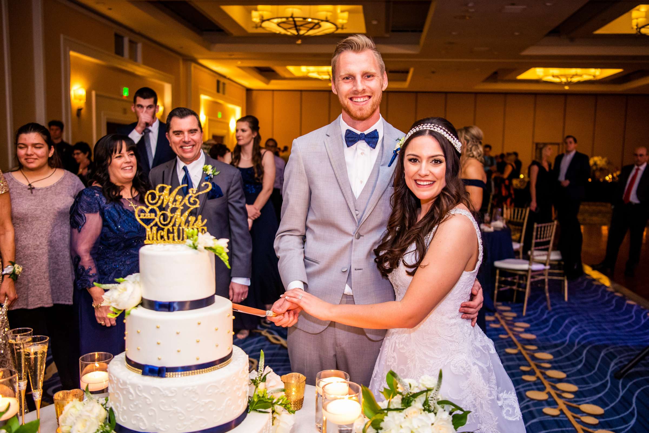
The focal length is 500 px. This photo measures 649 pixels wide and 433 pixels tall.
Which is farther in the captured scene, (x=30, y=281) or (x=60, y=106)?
(x=60, y=106)

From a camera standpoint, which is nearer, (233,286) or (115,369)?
(115,369)

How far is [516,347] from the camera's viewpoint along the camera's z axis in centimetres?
487

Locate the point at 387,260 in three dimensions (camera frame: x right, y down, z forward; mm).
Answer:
(245, 172, 1957)

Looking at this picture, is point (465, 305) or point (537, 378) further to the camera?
point (537, 378)

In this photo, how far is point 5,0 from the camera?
6543mm

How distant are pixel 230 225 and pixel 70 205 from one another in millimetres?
1147

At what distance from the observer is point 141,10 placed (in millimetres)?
8180

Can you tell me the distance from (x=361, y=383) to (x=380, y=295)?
420mm

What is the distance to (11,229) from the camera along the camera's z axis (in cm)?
304

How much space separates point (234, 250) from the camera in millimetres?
3277

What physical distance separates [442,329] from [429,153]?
67 cm

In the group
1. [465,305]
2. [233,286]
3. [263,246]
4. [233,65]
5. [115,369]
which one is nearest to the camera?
[115,369]

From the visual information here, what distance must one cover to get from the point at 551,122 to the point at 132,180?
58.3 feet

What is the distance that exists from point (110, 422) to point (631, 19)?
451 inches

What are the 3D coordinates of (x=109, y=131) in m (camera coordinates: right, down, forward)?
(-4.18, -1.65, 9.78)

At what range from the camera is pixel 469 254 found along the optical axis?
184 centimetres

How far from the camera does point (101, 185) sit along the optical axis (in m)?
2.72

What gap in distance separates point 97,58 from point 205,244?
8.51 meters

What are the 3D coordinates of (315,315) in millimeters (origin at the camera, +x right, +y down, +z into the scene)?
(-33, 354, 1808)

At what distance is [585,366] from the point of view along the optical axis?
175 inches

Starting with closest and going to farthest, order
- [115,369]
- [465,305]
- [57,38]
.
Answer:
1. [115,369]
2. [465,305]
3. [57,38]

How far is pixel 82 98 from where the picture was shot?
842 centimetres
